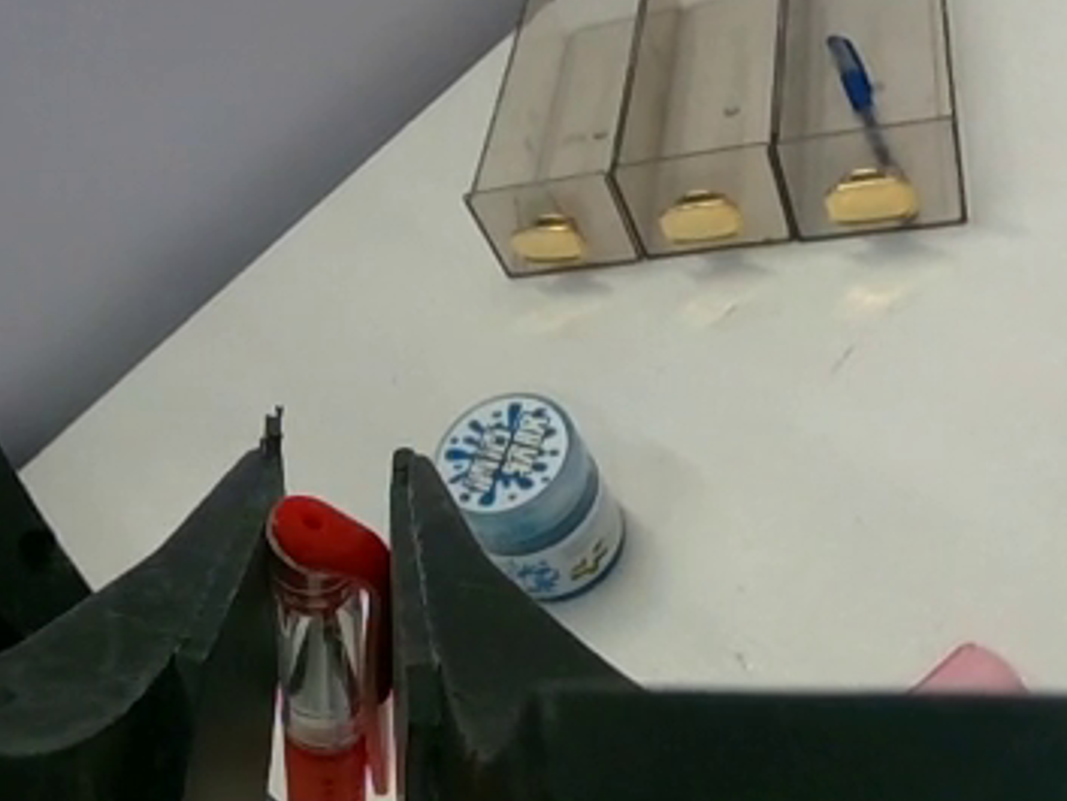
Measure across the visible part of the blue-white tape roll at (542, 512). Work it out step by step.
Real size ≈ 9.0 cm
Edges: (482, 403), (583, 589)
Apparent size = √((583 - 482)² + (589 - 403)²) = 212 px
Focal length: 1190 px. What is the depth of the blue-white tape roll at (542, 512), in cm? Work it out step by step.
Distance = focal length · real size / apparent size = 1190 · 9.0 / 212 = 50.5 cm
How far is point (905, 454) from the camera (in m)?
0.492
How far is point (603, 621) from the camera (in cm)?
50.2
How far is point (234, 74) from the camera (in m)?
0.774
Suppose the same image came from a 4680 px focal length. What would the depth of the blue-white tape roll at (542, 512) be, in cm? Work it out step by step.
Distance = focal length · real size / apparent size = 4680 · 9.0 / 212 = 198.7 cm
